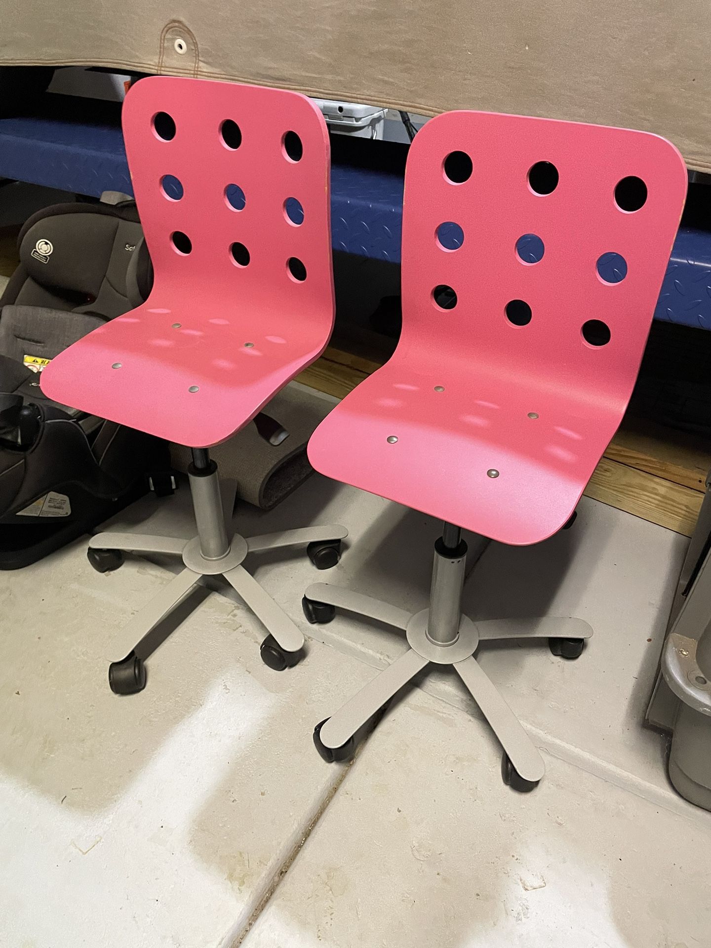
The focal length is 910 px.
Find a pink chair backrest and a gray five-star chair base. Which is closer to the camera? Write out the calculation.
Pink chair backrest: pixel (523, 220), depth ≈ 120.9 cm
Gray five-star chair base: pixel (442, 650), depth ≈ 136.5 cm
Compare the depths: 120.9 < 136.5
Closer to the camera: pink chair backrest
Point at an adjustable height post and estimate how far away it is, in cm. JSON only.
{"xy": [447, 587], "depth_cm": 130.7}
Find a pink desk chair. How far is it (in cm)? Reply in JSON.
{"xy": [502, 373], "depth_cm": 131.2}
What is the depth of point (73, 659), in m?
1.421
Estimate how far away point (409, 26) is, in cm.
142.0
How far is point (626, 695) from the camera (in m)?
1.360
